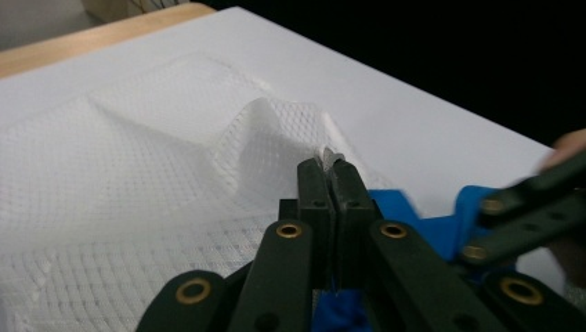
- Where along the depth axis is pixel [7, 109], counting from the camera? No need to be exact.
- 27 centimeters.
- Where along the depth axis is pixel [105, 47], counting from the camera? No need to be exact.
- 35 centimeters.
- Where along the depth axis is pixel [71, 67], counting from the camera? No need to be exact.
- 32 centimeters.
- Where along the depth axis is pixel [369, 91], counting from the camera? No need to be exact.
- 35 centimeters.
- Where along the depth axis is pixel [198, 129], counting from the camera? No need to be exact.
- 28 centimeters.
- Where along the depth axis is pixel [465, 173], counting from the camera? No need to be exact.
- 28 centimeters.
